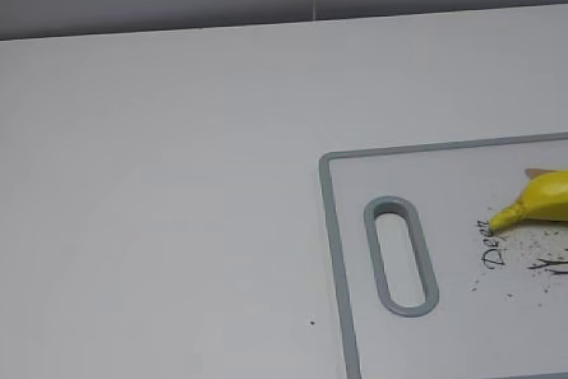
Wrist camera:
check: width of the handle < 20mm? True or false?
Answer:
false
